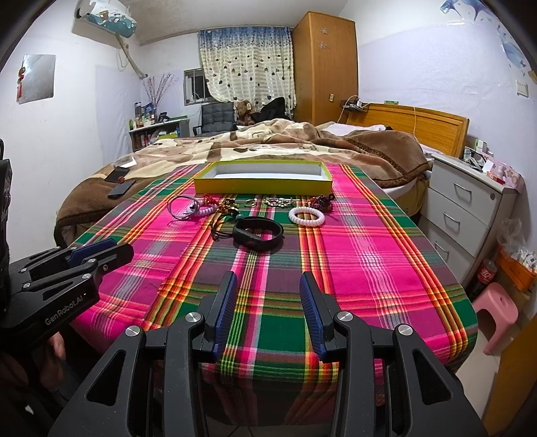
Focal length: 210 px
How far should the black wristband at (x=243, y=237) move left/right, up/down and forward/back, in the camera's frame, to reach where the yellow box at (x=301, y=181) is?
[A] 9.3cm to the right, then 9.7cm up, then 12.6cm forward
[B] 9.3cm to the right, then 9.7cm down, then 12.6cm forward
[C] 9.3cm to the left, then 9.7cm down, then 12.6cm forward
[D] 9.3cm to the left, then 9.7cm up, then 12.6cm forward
A
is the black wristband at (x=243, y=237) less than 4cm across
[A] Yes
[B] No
B
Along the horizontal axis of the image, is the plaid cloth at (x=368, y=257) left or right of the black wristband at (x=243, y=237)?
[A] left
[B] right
B
